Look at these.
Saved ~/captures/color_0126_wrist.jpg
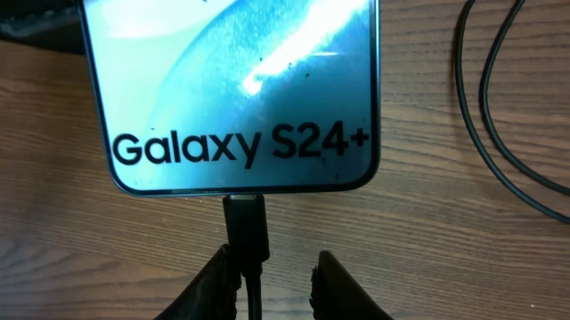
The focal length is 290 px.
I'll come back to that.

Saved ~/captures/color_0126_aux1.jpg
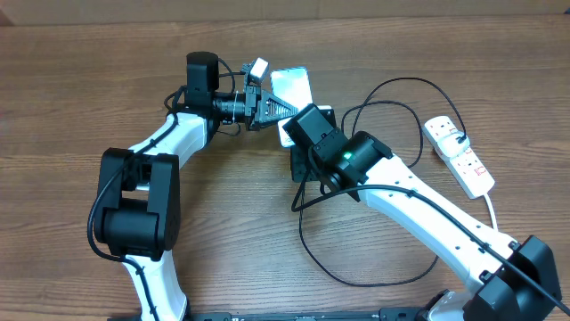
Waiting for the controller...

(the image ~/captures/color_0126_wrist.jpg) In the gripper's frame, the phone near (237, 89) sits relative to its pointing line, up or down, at 57 mm up.
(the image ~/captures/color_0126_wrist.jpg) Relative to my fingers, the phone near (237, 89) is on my left.
